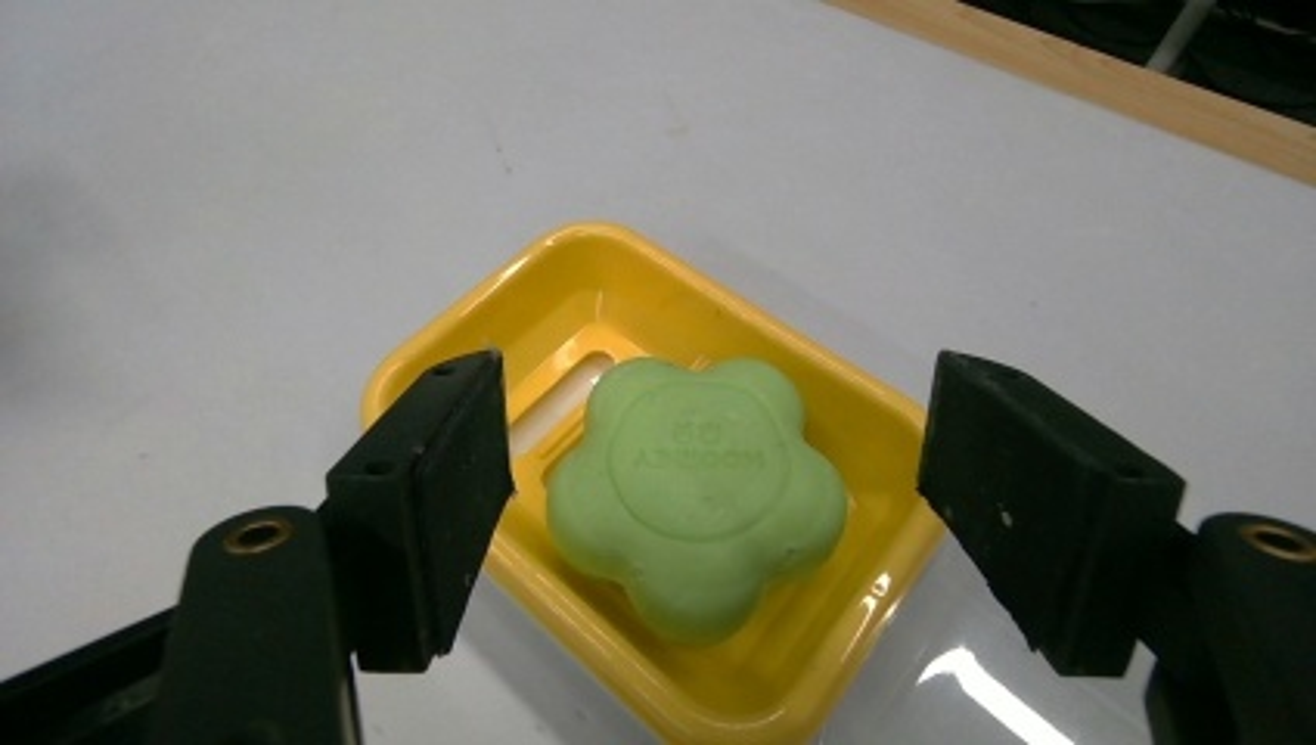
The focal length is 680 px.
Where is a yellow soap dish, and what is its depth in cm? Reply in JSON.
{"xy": [597, 302], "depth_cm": 20.4}
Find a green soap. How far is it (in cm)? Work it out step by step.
Location: (696, 495)
Endpoints: (584, 572), (799, 398)
Size in the image = √((799 - 584)² + (572 - 398)²) = 277 px
Physical size ≈ 6.0 cm
Distance from the camera = focal length × physical size / size in the image = 680 × 6.0 / 277 = 14.7 cm
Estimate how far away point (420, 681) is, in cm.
16.0
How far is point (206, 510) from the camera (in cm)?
18.6
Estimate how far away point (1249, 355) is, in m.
0.21
